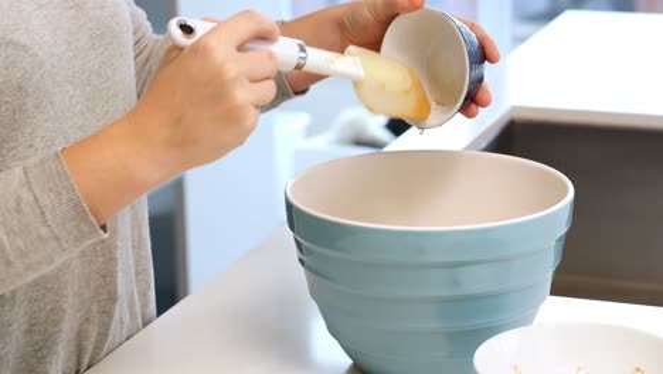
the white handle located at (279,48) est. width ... 0.03 m.
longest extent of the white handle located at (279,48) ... 0.17 m.
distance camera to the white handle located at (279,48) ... 1.55 m.
